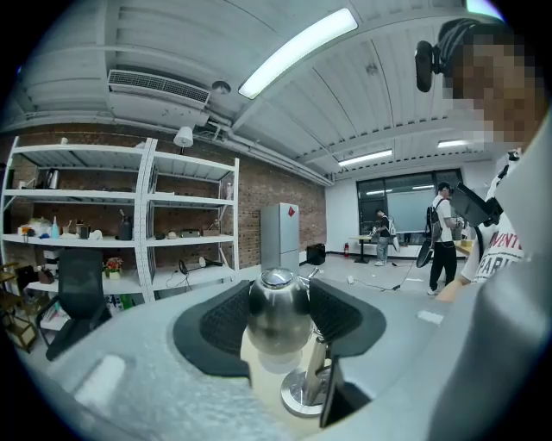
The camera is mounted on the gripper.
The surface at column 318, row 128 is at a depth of 1.958 m.
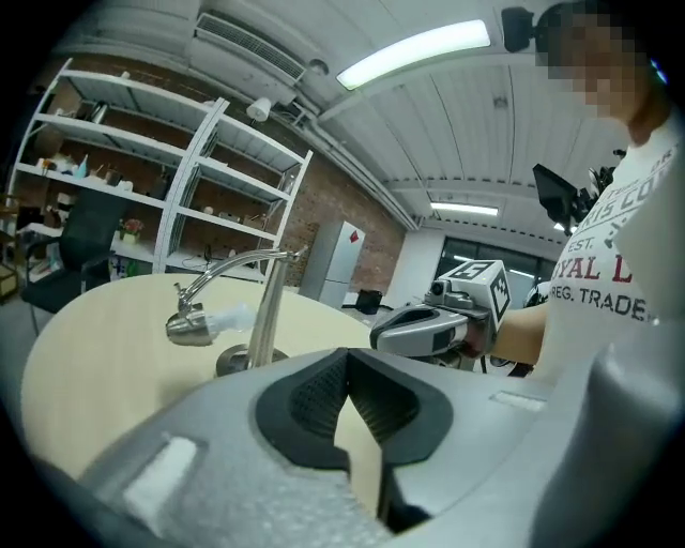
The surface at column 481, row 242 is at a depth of 3.265 m.
